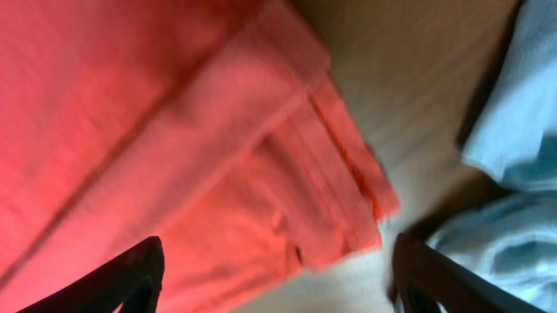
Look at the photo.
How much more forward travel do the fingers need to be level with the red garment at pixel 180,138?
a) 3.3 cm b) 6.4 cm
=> b
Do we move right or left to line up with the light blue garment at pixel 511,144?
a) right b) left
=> a
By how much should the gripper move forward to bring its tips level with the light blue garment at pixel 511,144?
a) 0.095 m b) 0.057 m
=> b
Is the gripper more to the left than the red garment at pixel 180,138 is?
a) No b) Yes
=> a
